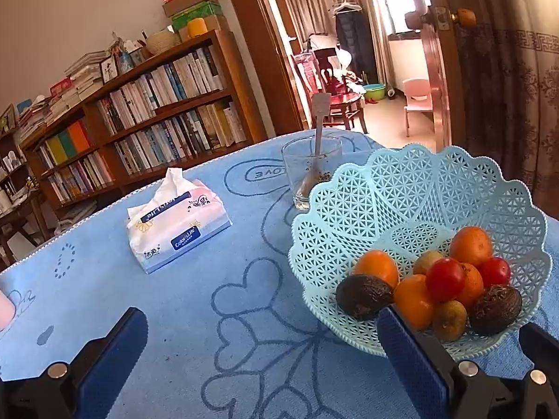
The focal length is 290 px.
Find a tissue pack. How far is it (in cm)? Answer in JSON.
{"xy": [176, 227], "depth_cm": 33.4}
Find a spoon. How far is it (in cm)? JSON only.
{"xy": [310, 171], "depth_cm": 31.7}
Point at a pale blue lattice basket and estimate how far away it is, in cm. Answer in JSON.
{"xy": [406, 180], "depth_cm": 26.8}
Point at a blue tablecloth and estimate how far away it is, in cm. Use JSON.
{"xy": [181, 306], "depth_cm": 27.4}
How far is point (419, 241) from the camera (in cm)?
24.1
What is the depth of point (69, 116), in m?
1.276
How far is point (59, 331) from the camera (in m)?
0.284
